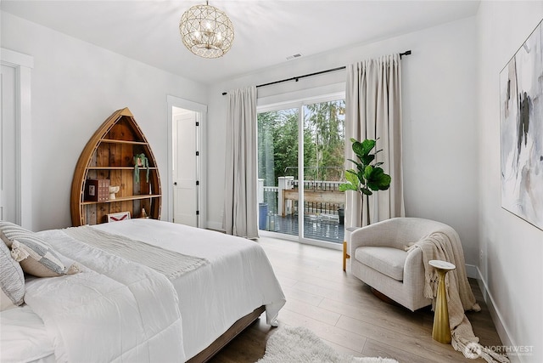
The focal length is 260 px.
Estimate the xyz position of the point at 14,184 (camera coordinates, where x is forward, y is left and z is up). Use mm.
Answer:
(2846, 2808, -28)

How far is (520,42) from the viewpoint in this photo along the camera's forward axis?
1.48m

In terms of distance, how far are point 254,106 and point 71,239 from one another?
325 cm

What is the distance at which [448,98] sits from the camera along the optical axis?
300 cm

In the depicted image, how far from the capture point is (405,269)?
209 centimetres

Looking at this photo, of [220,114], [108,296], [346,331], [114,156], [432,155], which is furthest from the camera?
[220,114]

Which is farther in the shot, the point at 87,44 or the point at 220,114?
the point at 220,114

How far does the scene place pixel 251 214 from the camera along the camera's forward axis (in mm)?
4445

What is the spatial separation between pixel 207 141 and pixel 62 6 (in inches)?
110

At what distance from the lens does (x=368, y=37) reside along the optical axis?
3.31 meters

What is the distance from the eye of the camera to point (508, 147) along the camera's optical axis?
1.65 metres

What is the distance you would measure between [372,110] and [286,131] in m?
1.48

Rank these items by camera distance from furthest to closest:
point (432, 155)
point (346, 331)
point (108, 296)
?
point (432, 155) → point (346, 331) → point (108, 296)

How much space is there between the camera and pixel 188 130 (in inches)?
203

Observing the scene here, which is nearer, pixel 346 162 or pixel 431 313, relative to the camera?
pixel 431 313

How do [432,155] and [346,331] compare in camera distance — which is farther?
[432,155]

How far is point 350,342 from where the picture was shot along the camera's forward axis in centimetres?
181

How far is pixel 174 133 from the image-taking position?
5.39 m

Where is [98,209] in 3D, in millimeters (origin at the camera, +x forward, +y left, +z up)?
(3531, 2344, -380)

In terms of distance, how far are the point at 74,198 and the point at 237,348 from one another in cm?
278

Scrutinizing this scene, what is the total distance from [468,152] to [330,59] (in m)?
2.15

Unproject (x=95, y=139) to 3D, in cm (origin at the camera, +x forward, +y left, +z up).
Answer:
(329, 222, 53)

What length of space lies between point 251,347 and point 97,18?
3592mm
